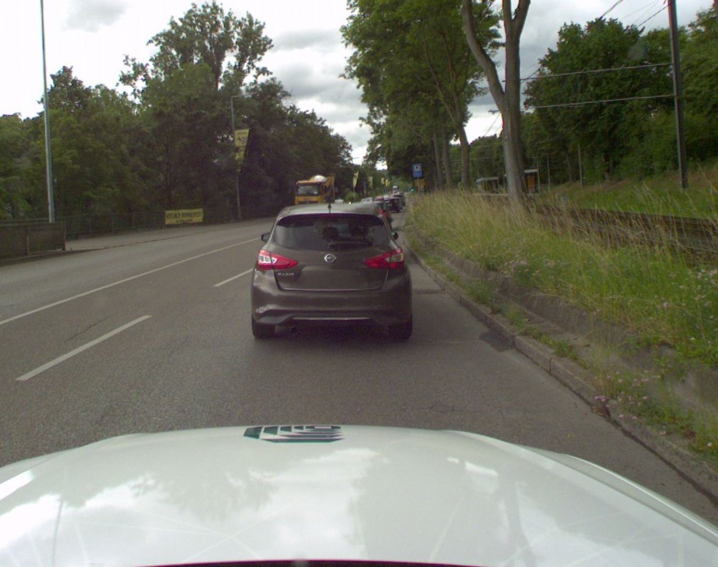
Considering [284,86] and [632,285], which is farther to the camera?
[284,86]

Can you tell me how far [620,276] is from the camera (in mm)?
5621

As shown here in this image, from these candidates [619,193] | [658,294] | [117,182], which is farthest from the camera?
[619,193]

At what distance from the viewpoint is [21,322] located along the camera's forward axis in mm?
7411

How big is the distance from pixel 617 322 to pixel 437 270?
20.8ft

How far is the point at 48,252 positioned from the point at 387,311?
14.9m

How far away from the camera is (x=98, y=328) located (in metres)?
7.13

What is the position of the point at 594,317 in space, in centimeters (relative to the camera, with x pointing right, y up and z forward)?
(206, -26, 575)

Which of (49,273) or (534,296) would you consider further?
(49,273)

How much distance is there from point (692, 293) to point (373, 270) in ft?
8.92

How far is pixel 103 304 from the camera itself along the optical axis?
8.77 m

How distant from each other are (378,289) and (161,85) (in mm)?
49225

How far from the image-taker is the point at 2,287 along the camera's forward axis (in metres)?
10.9

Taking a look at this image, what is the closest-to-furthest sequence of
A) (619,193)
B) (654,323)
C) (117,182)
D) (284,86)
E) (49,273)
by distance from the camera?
1. (654,323)
2. (49,273)
3. (117,182)
4. (619,193)
5. (284,86)

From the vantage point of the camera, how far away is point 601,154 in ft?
159

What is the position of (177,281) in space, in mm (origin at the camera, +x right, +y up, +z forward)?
(-3653, 32, 11469)

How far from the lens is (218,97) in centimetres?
5037

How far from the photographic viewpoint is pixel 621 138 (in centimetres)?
4445

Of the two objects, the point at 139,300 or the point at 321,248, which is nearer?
the point at 321,248

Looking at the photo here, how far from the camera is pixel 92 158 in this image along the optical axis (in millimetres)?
32370

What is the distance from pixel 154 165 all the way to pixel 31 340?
37882 mm

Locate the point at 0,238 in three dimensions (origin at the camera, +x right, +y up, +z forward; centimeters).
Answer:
(-990, 117, 1513)

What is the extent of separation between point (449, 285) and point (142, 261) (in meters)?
9.19
